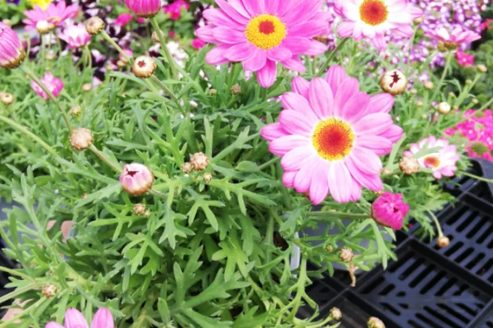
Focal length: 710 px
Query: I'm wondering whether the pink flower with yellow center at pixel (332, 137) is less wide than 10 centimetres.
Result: Yep.
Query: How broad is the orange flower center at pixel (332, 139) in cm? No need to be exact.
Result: 2 centimetres.
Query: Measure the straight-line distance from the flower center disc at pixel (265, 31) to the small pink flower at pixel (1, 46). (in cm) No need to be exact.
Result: 12 centimetres.
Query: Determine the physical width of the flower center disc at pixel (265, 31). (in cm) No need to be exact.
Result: 2 centimetres.
